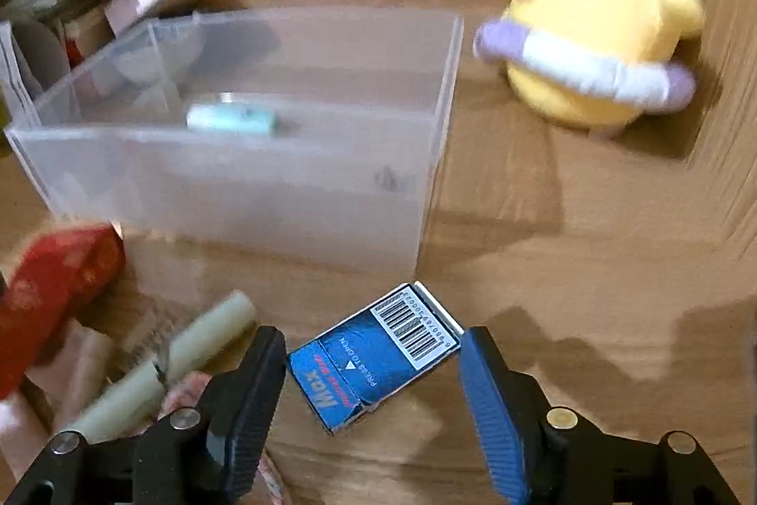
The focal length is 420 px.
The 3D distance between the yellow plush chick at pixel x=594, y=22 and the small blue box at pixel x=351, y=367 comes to 22.3 centimetres.
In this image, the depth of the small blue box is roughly 11.8 centimetres.
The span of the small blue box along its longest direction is 4.9 centimetres.
